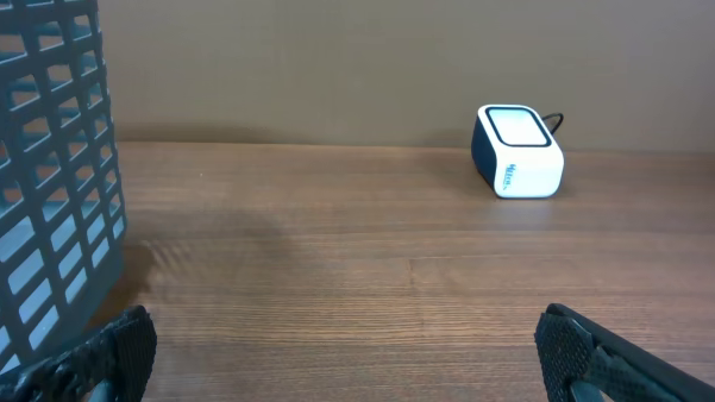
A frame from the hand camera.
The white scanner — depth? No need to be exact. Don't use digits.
Four hundred seventy-five millimetres

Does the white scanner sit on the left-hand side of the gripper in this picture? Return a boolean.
False

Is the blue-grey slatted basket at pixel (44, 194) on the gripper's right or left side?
Left

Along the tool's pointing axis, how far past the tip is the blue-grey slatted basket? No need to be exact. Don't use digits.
One hundred twenty-six millimetres

